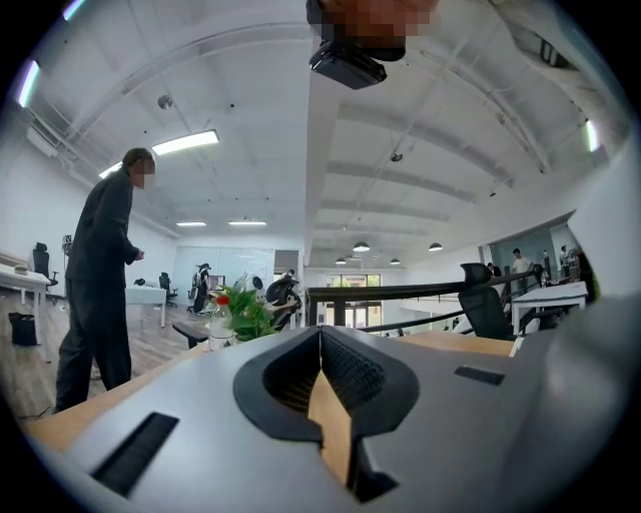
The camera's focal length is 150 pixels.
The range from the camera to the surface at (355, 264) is 7.64 m.
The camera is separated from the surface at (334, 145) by 2.79 m.
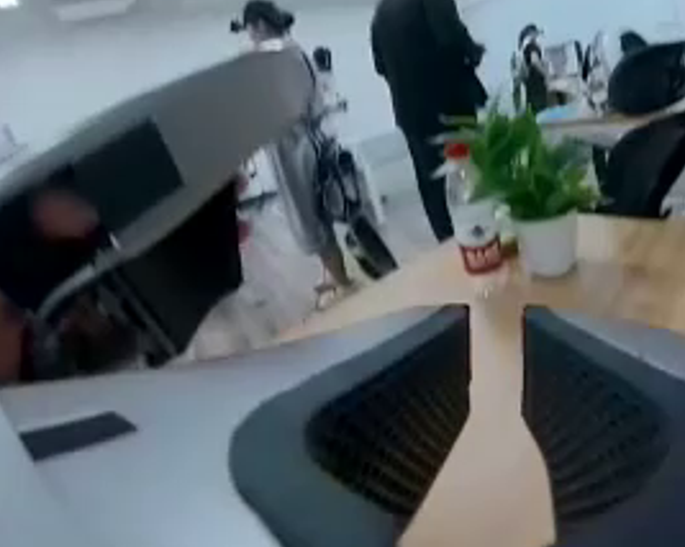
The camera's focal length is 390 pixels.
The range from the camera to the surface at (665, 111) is 0.60 m.
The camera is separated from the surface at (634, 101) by 0.61 m.
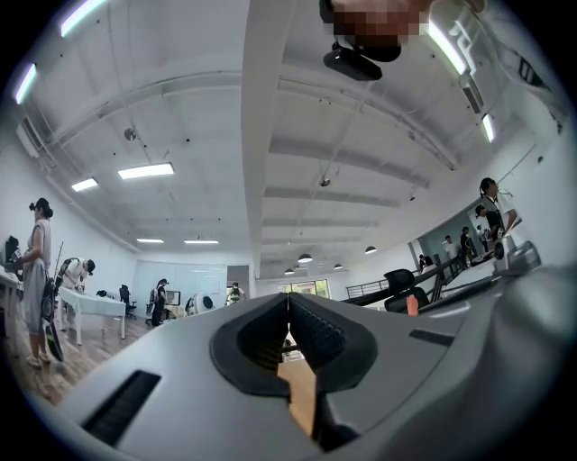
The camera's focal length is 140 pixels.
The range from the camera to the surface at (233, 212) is 4.45 m.
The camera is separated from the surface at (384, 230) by 6.04 m.
